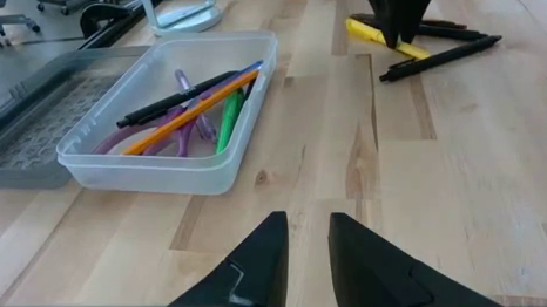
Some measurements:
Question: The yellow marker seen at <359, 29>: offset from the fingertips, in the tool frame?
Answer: right by 3.5 inches, then up by 1.9 inches, then forward by 14.5 inches

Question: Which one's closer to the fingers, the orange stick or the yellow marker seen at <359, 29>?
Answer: the orange stick

